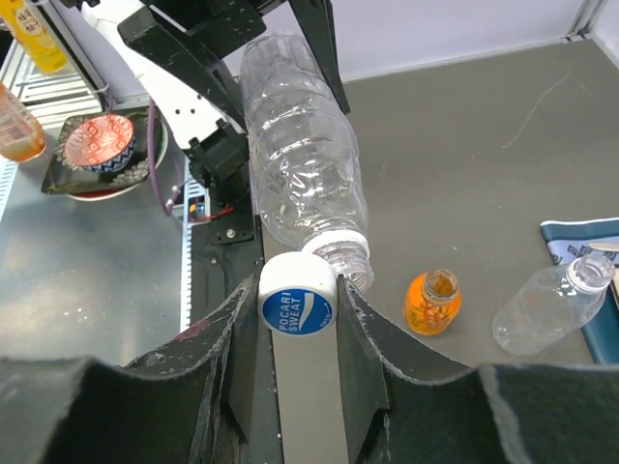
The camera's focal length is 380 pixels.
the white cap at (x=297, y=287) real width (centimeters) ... 2.7
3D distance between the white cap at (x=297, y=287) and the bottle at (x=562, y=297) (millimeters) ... 324
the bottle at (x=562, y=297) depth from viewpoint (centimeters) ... 34.4
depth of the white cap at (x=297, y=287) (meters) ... 0.126
